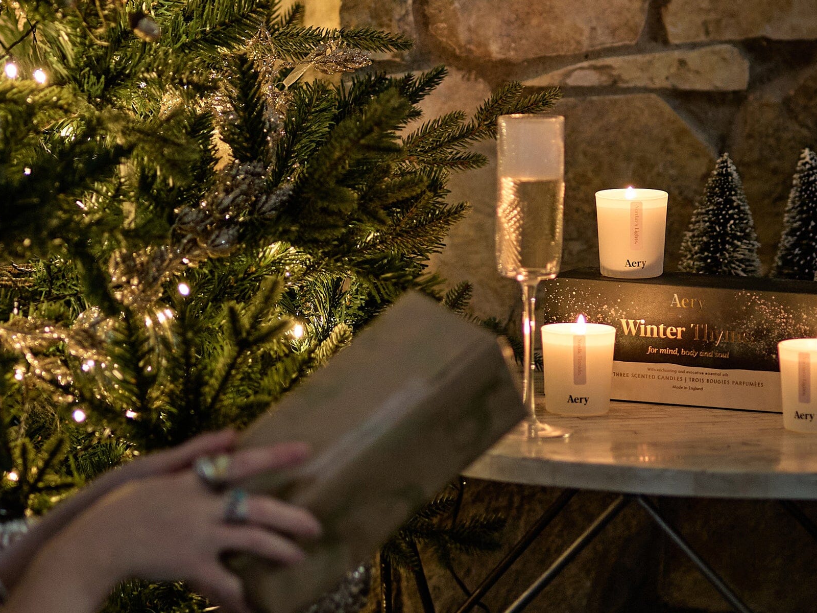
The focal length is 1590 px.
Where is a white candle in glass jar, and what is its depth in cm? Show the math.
Pixel: (578, 367)
Edge pixels: (578, 414), (579, 316)
Apparent size = sqrt((579 - 578)**2 + (414 - 316)**2) = 98 px
Real size ~ 7.0 cm
Depth = focal length * real size / apparent size = 1590 * 7.0 / 98 = 113.6 cm
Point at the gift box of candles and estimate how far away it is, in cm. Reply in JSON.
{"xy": [706, 335], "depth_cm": 115.1}
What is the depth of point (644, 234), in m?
1.184
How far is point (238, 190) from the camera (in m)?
0.995
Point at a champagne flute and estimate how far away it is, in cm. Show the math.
Pixel: (530, 226)
Edge pixels: (527, 115), (533, 435)
Apparent size = sqrt((533 - 527)**2 + (435 - 115)**2) = 320 px
Real size ~ 21.1 cm
Depth = focal length * real size / apparent size = 1590 * 21.1 / 320 = 104.8 cm
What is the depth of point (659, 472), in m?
0.987
